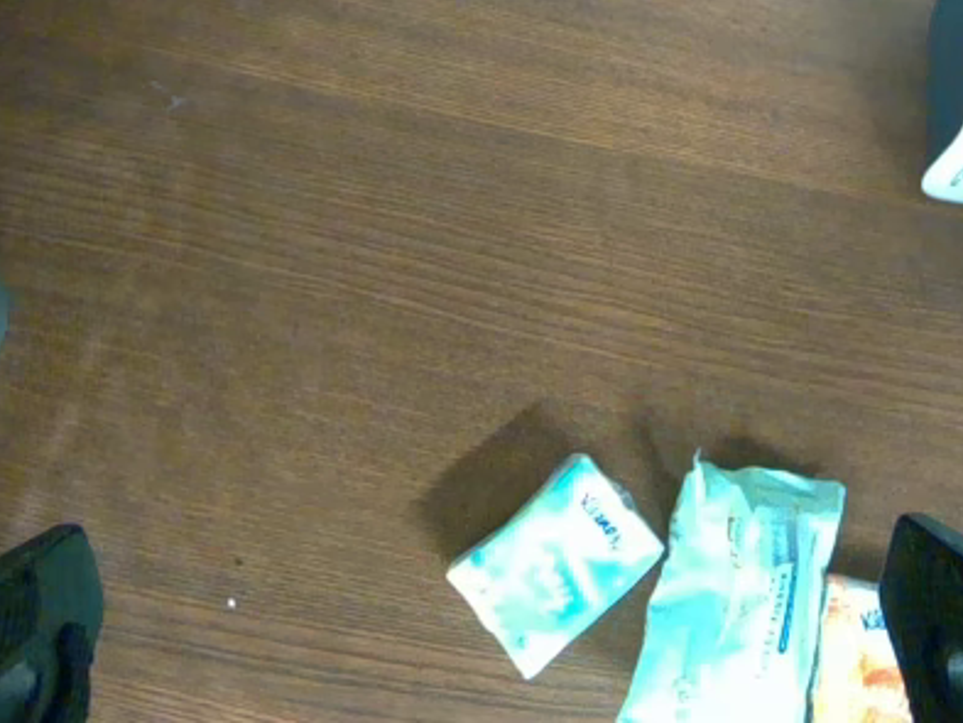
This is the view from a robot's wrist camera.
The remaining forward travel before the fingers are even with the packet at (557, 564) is 6.5 in.
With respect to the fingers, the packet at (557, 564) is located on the right.
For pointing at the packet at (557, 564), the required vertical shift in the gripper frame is down.
